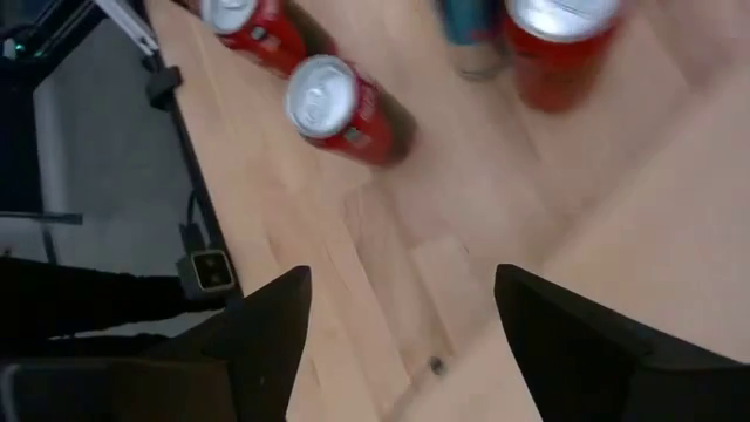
- If a cover slid in from the right edge of the image, would the red can at (x=347, y=116) be hidden after or before the silver-and-blue can at (x=472, y=52)?
- after
- If the arm swaps the places of the silver-and-blue can at (x=472, y=52) and the red can at (x=347, y=116), which way does the silver-and-blue can at (x=472, y=52) travel in the image, left or right?
- left
